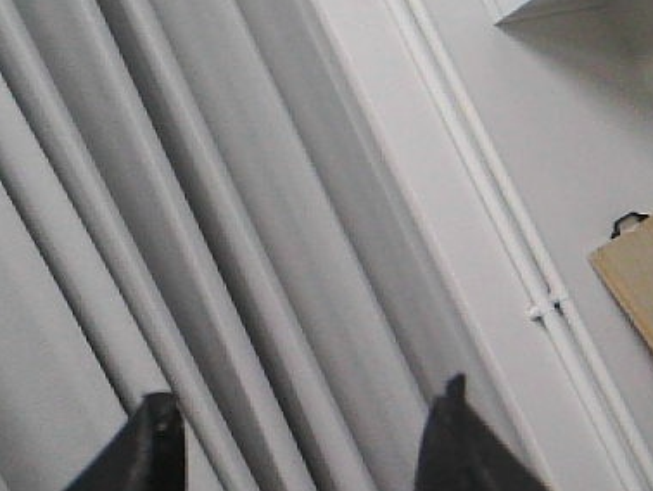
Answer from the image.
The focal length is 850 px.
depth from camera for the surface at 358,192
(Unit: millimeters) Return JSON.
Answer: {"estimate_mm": 1025}
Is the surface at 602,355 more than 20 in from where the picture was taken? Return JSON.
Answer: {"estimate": true}
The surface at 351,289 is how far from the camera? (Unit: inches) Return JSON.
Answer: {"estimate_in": 37}
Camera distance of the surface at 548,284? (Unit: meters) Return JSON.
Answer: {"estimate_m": 1.17}
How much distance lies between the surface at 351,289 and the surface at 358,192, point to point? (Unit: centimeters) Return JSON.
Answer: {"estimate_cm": 14}
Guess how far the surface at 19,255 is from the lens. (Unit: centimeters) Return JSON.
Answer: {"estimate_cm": 68}
